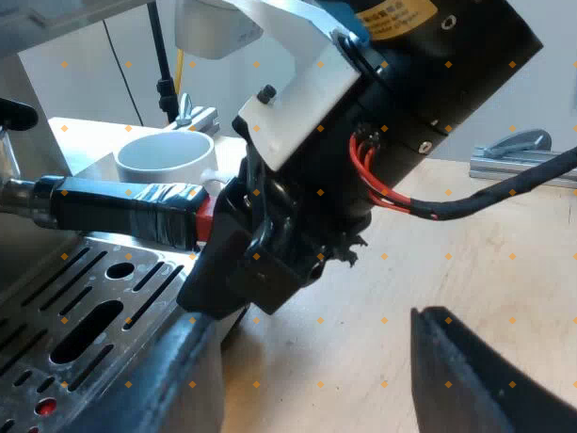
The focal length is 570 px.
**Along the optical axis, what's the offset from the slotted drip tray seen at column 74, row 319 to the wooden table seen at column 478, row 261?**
Roughly 11.6 centimetres.

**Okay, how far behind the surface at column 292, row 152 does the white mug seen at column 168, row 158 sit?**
Roughly 28.7 centimetres.

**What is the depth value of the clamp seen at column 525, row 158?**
Roughly 57.0 centimetres.

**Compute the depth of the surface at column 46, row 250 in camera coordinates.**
Roughly 41.2 centimetres.

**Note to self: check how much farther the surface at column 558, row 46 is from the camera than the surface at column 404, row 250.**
Roughly 64.2 centimetres.

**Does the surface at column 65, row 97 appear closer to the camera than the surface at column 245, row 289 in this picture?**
No.

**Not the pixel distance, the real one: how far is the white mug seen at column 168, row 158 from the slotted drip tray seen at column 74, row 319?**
Roughly 19.6 centimetres.

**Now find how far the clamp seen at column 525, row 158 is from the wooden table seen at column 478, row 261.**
Roughly 16.0 centimetres.

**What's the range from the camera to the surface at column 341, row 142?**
Roughly 22.1 centimetres.

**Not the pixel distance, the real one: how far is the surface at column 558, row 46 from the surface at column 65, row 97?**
Roughly 116.0 centimetres.

